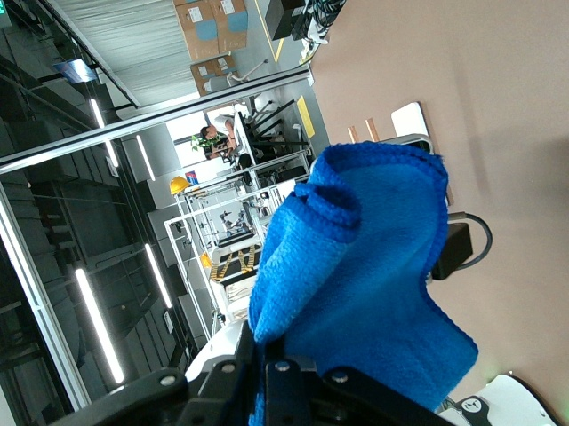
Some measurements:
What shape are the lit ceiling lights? They are long, thin, straight bars.
Depth to the surface at (398,74), please. Measure in meters. 0.777 m
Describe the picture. A robot gripper holds up a fluffy blue cloth in a workshop-like space with metal railings, cardboard boxes, long lights and a person in the background.
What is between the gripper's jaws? A blue cloth is held in the gripper.
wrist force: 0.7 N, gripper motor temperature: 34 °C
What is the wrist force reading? 0.7 N
Estimate the distance from the camera to the towel at (364,274). Measure in meters. 0.158 m
